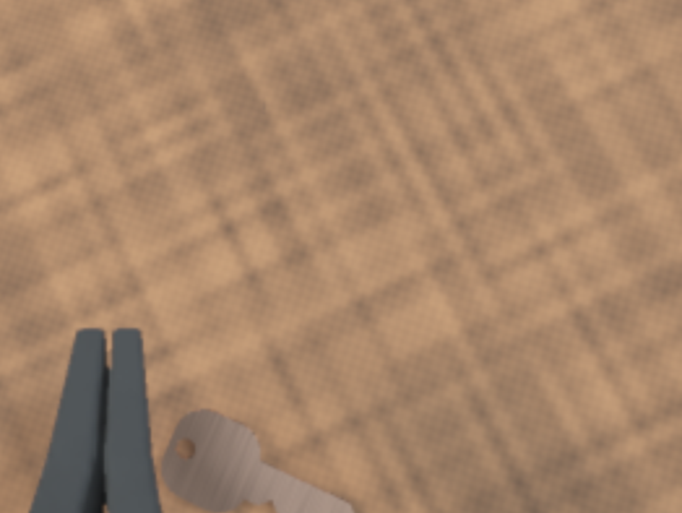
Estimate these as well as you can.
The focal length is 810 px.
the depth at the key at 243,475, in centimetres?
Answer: 16.4
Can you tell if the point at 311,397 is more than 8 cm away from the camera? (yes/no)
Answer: yes
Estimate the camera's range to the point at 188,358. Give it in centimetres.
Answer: 16.9
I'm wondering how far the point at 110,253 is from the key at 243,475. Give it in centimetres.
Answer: 5.4
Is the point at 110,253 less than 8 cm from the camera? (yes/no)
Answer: no
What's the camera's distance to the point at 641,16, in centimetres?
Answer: 18.8
